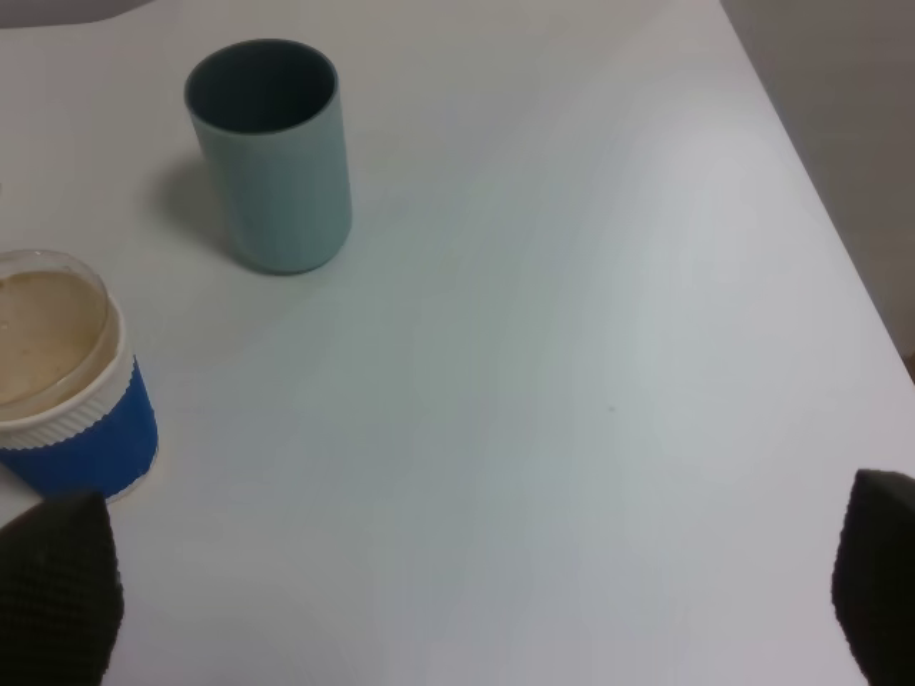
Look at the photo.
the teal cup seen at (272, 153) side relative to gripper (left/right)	left
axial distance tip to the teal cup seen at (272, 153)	283 mm
